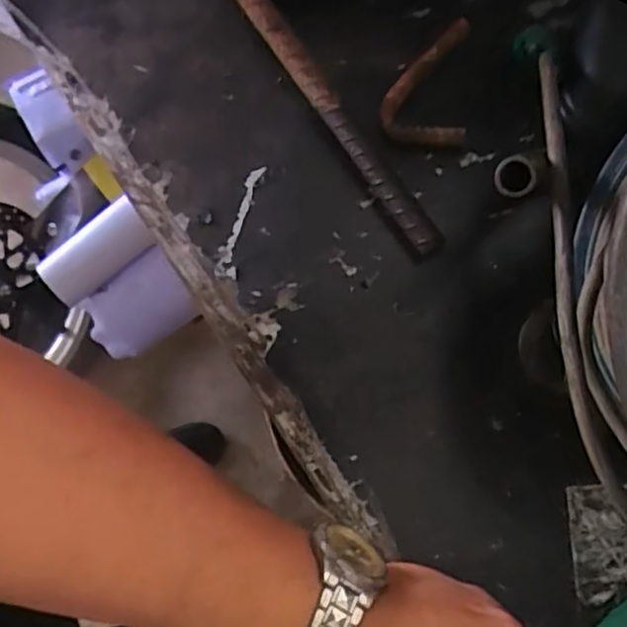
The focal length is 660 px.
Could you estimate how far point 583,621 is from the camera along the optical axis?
0.336 metres

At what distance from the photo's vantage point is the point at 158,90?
15.95 inches

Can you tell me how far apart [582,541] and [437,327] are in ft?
0.441

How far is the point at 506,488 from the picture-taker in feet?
1.155

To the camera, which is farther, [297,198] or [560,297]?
[297,198]

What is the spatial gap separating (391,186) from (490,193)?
0.191 feet

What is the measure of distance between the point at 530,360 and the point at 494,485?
0.232ft

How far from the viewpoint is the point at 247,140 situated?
0.389m

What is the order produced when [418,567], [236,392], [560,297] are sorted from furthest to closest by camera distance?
1. [236,392]
2. [418,567]
3. [560,297]

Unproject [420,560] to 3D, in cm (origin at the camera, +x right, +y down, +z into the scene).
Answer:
(5.5, 12.8, 34.0)

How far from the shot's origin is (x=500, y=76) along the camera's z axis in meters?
0.366

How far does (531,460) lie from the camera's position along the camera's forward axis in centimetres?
35.4

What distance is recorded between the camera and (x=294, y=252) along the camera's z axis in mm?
376

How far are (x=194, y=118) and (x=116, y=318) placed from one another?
1.725ft

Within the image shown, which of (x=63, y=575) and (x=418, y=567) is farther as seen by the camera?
(x=418, y=567)

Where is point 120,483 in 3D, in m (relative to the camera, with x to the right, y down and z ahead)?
(-0.075, 0.066, 0.255)

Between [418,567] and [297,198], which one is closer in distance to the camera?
[418,567]

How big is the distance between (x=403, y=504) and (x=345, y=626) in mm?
86

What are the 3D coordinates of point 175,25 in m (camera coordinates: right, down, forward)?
(-0.083, -0.174, 0.398)

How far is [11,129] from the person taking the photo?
995mm

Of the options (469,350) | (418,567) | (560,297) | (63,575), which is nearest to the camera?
(63,575)

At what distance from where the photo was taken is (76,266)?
82.6cm

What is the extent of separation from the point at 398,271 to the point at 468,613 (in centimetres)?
18.2
